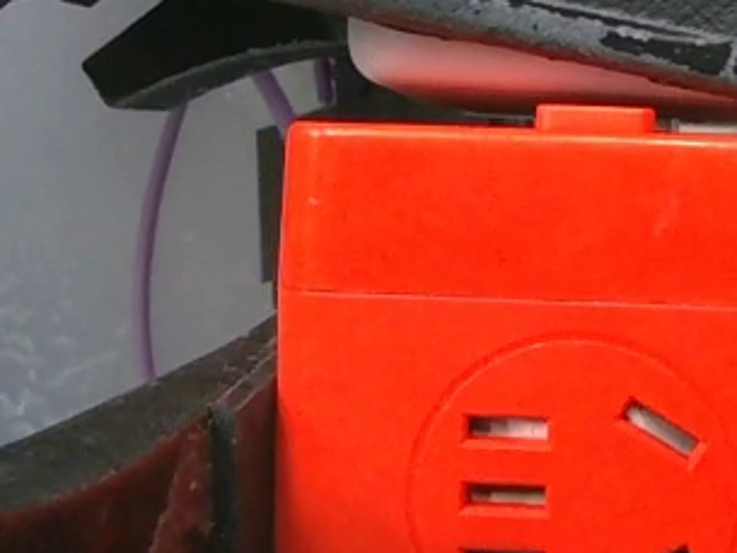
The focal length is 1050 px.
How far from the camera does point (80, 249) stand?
52.4cm

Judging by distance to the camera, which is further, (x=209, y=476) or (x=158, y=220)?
(x=158, y=220)

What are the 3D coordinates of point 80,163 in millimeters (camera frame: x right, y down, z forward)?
(-129, -54, 533)

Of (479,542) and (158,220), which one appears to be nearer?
(479,542)

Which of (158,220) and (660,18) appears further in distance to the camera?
(158,220)

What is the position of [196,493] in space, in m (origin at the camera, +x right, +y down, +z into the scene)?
(-0.013, 0.017, 0.092)

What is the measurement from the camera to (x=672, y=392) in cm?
9.3

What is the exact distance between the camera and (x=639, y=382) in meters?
0.093

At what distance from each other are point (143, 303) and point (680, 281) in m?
0.420

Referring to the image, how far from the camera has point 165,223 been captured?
1.617 ft

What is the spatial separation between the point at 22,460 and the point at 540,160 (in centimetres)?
4.7

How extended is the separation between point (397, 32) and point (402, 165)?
17mm

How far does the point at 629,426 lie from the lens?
9.4 cm

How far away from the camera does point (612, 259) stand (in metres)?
0.093

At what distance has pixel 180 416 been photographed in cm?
9.8

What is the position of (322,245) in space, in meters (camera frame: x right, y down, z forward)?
(-0.004, -0.003, 0.101)

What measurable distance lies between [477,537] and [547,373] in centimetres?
1.6

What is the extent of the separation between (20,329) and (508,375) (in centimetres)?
47.5

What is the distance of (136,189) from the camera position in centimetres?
50.7

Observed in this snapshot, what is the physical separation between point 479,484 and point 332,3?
4.6 cm

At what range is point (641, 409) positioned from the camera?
0.095 metres
